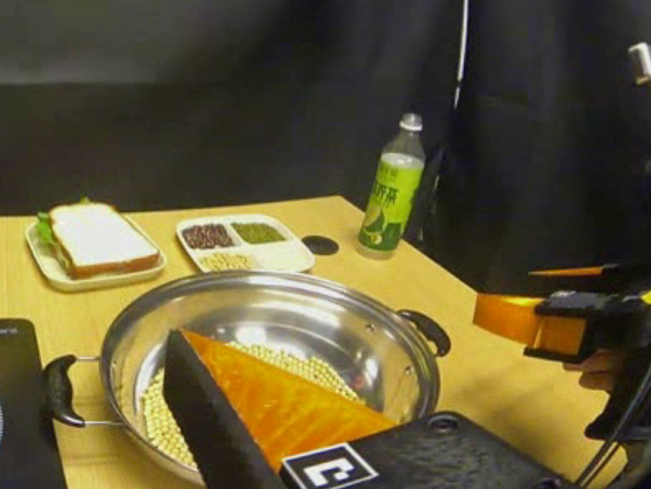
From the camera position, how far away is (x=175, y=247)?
651 millimetres

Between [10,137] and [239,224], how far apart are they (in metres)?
0.368

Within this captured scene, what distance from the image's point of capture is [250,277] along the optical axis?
1.623ft

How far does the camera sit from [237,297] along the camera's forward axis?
48.9 centimetres

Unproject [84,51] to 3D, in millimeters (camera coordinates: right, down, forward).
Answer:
(-342, -321, 660)

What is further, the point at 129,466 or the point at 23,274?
the point at 23,274

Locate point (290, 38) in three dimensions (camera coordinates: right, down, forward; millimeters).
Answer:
(-44, -411, 894)

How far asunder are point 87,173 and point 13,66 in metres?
0.230

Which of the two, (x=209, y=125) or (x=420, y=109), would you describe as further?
(x=420, y=109)

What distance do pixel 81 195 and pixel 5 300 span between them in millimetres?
353

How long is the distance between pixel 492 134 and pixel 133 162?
785mm

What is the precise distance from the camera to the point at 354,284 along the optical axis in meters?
0.670

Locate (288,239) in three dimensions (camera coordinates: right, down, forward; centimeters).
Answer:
(-5.1, -0.9, 71.4)

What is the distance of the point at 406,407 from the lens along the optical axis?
39.9 centimetres

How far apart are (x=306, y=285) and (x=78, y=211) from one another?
31.5 cm

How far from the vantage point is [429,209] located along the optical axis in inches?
51.79

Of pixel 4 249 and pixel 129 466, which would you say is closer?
pixel 129 466

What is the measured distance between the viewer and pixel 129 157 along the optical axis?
791 mm

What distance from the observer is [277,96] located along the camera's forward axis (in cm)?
93.1

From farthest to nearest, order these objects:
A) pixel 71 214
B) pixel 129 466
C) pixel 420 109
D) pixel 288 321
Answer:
pixel 420 109
pixel 71 214
pixel 288 321
pixel 129 466

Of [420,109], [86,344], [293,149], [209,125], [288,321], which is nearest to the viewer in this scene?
[86,344]

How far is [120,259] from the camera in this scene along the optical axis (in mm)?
543

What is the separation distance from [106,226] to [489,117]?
0.887 meters
